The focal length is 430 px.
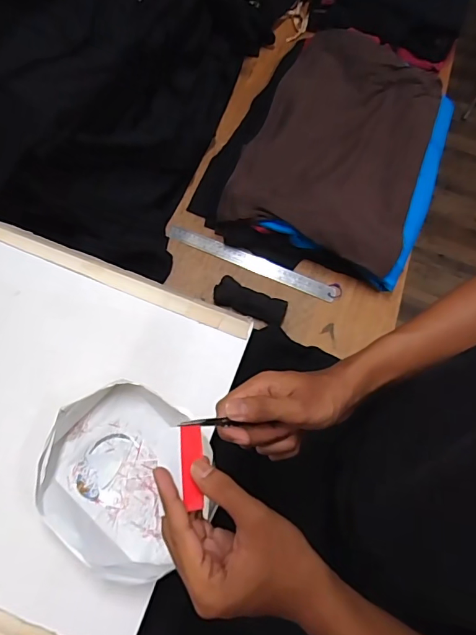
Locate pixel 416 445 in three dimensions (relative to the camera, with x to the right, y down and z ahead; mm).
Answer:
(159, 112, 392)

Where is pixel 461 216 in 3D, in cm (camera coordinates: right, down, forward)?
(93.7, -42.5, 171.3)

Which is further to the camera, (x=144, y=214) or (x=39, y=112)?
(x=144, y=214)

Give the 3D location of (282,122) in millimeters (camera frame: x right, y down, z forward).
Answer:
(87, -380, 788)

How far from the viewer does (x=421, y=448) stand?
0.386m

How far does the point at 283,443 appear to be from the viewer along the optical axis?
0.411 metres

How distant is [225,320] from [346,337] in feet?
0.872

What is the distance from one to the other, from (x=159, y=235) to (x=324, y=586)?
58.0 centimetres

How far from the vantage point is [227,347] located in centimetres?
56.5

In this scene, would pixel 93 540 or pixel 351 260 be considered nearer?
pixel 93 540

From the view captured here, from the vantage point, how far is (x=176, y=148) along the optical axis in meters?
0.718

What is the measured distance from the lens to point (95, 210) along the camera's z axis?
69.8cm

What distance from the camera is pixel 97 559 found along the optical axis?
1.498 feet

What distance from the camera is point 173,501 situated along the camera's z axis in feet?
1.129

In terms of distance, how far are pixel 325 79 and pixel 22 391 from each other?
76.6 cm

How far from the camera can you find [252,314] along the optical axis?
0.742 meters

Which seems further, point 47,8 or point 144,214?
point 144,214

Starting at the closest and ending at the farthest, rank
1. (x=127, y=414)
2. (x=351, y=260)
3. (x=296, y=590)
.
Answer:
(x=296, y=590), (x=127, y=414), (x=351, y=260)

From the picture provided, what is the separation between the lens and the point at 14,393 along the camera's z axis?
536mm

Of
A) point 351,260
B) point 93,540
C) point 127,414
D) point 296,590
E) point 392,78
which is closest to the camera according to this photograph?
point 296,590

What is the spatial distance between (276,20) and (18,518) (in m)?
1.081

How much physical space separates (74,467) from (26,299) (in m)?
0.219

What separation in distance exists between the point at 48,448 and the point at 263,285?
42.4 centimetres
